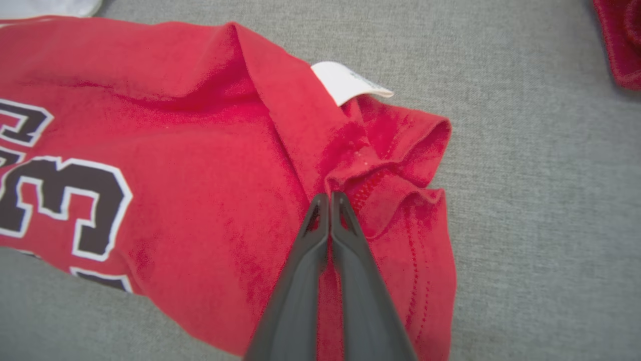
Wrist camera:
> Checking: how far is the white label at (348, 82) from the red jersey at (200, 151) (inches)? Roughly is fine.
3 inches.
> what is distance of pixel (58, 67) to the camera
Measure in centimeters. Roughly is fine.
13 centimeters.
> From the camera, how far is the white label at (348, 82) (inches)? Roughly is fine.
4 inches.
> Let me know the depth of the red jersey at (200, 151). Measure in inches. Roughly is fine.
5 inches.
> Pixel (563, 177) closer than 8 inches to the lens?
Yes.
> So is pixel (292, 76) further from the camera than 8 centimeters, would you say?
Yes.
